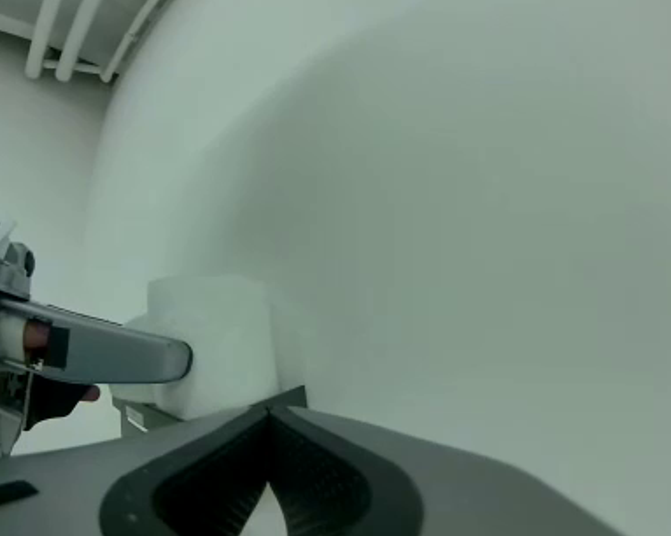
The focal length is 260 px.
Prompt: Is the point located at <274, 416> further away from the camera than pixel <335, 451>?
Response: Yes

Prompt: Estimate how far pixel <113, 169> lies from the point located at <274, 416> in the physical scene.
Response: 94.6 centimeters

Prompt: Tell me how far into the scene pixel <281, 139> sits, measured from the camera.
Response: 24.5 centimeters

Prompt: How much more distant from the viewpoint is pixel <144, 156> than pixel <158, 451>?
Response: 40.2 centimeters

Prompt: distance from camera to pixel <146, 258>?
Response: 37.3 centimeters

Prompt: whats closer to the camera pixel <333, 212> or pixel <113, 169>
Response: Pixel <333, 212>

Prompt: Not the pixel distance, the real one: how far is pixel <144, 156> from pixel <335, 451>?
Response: 64.0 centimeters

